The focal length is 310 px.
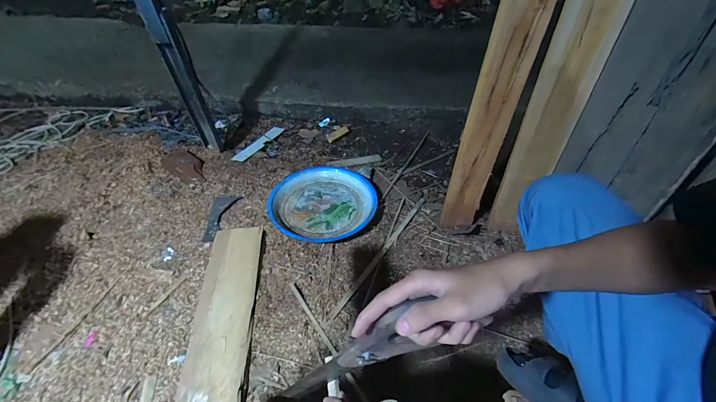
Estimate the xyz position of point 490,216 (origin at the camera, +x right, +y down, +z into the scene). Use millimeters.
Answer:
(446, 52, 1040)

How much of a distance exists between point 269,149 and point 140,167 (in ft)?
1.769

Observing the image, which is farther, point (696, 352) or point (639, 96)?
point (639, 96)

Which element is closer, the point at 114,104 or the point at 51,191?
the point at 51,191

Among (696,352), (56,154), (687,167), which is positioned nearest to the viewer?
(696,352)

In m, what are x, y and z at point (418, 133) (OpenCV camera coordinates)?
(0.298, -0.335, 1.521)

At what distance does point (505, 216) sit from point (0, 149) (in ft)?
7.548

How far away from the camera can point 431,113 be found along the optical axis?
150.5cm

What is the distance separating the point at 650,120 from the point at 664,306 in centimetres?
63.9

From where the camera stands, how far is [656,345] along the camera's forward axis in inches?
14.82

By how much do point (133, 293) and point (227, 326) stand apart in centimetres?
72.0

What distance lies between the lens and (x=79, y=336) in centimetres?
86.5

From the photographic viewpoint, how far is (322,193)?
3.957 feet

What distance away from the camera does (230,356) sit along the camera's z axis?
0.409m

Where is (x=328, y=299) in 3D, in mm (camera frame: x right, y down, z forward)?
(-87, 288, 902)

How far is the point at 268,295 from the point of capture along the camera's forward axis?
3.089 feet

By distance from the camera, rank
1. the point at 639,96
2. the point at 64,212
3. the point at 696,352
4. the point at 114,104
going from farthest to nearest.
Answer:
the point at 114,104 > the point at 64,212 > the point at 639,96 > the point at 696,352

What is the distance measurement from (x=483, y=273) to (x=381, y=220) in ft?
2.762

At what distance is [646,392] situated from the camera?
14.80 inches

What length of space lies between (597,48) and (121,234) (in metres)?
1.495

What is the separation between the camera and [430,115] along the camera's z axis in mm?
1509

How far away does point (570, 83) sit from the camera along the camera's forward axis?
74.2 centimetres

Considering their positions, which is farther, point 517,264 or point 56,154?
point 56,154
